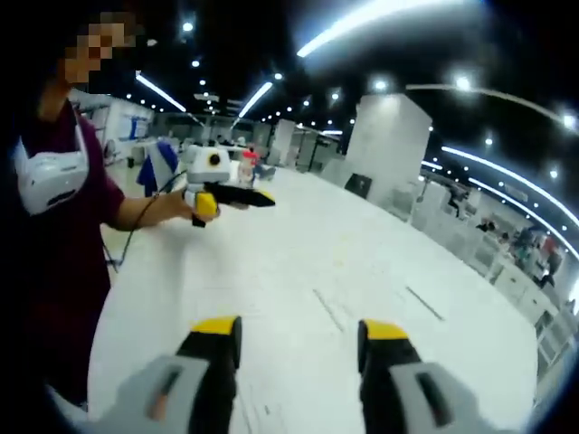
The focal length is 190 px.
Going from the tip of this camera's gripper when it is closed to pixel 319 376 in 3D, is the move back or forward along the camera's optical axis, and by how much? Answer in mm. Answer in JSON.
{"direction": "forward", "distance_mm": 38}

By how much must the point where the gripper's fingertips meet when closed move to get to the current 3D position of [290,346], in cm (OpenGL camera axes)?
(-1.8, -8.6, -7.1)

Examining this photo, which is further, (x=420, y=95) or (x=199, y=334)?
(x=420, y=95)

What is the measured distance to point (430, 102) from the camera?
2.089 meters

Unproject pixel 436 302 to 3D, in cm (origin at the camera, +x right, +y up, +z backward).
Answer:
(31.3, -16.3, -31.8)

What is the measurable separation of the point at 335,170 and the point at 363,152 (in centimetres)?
135.8

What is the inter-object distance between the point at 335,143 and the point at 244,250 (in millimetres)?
5056

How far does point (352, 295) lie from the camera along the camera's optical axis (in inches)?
12.18

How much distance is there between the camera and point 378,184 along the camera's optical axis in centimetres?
254.7

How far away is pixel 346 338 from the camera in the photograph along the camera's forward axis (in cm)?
22.2

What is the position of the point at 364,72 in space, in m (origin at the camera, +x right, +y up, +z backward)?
(1.103, 2.561, -2.163)

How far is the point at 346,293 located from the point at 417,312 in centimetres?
15.2

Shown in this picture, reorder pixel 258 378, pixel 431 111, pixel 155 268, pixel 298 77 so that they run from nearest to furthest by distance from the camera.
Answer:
pixel 258 378, pixel 155 268, pixel 431 111, pixel 298 77

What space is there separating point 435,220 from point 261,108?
17.272 feet

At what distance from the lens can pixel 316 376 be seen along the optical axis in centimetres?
16.5

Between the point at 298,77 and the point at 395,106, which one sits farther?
the point at 298,77

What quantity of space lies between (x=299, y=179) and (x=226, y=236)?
0.982 metres

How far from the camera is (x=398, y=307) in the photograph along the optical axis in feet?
0.957

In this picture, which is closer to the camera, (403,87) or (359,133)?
(403,87)

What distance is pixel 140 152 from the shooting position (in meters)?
2.289

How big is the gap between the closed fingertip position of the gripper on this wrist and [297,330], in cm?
12.3

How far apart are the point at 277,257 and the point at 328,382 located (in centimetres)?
25.2

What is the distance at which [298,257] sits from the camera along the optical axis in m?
0.386

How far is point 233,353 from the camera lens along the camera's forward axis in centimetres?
8.0

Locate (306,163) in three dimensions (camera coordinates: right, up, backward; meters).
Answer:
(0.278, 1.871, -5.122)

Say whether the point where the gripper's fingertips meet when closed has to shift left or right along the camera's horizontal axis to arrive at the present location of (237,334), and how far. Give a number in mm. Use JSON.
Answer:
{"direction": "left", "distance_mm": 46}

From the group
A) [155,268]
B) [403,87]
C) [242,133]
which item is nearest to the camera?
[155,268]
